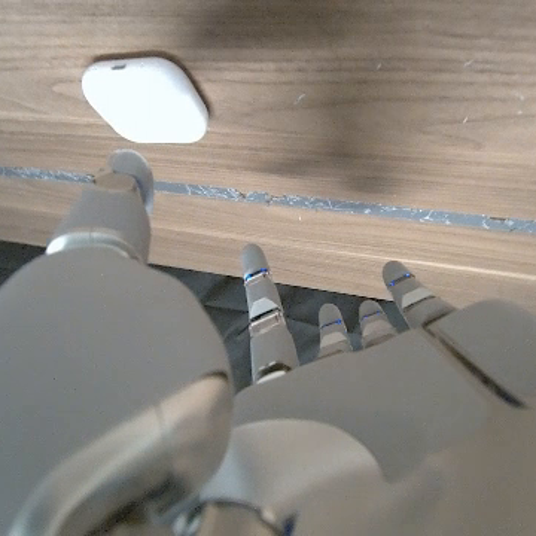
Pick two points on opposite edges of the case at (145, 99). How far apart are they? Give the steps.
True size ~ 4.9 cm
Edge pixels: (145, 55), (145, 143)
Size in pixels = 143 - 55 = 88 px
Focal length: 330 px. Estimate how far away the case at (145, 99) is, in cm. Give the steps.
Depth = focal length * true size / size in pixels = 330 * 4.9 / 88 = 18.4 cm
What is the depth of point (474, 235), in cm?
26.8
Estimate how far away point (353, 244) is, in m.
0.331
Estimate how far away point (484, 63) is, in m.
0.133
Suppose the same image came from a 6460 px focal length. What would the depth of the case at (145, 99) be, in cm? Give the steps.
Depth = focal length * true size / size in pixels = 6460 * 4.9 / 88 = 359.7 cm
